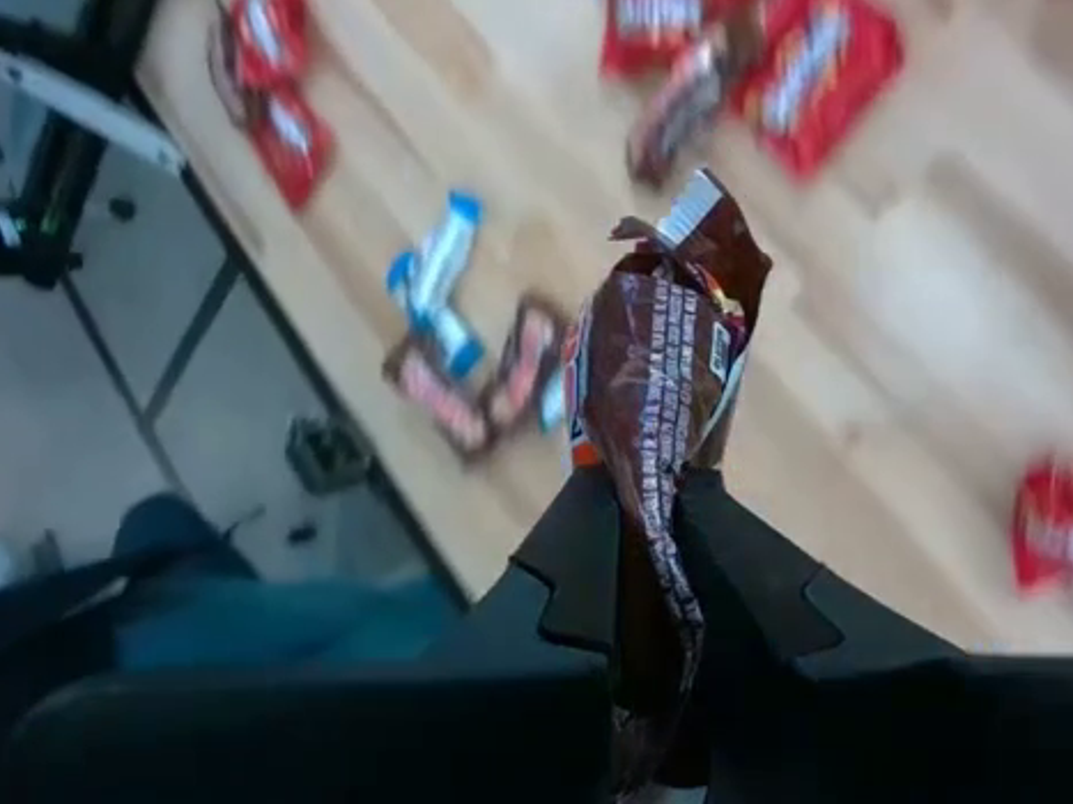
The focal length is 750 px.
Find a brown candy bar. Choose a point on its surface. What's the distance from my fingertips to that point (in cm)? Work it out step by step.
Where the fingertips would meet: pixel (667, 514), depth ≈ 10.9 cm
Brown candy bar: pixel (417, 375), depth ≈ 49.2 cm
Forward = object depth - fingertip depth = 49.2 - 10.9 = 38.3 cm
Right of the fingertips ≈ -12.7 cm
Down from the fingertips ≈ -2.6 cm
Distance = √(forward² + right² + down²) = √(38.3² + (-12.7)² + (-2.6)²) = 40.4 cm
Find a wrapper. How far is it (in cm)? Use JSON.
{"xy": [667, 322], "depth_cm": 10.8}
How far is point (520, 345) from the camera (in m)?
0.445
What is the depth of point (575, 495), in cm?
9.6
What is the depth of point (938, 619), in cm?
36.3
